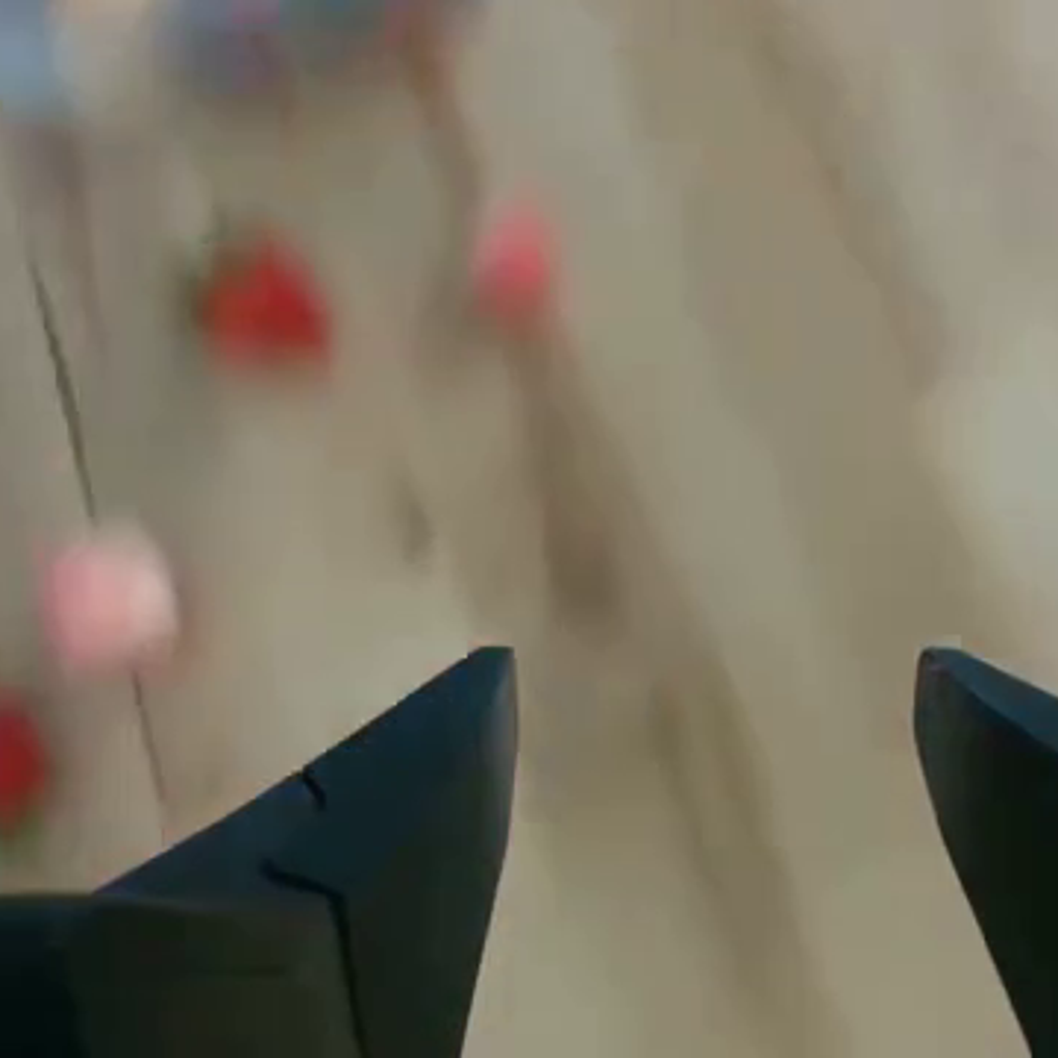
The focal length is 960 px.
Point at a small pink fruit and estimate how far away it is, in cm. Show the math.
Position in the image: (110, 598)
Edge pixels: (88, 536), (126, 669)
Apparent size = √((126 - 88)² + (669 - 536)²) = 138 px
Physical size ≈ 3.8 cm
Distance from the camera = focal length × physical size / apparent size = 960 × 3.8 / 138 = 26.4 cm
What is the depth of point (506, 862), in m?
0.240
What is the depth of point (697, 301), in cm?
27.0
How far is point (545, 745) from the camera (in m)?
0.246
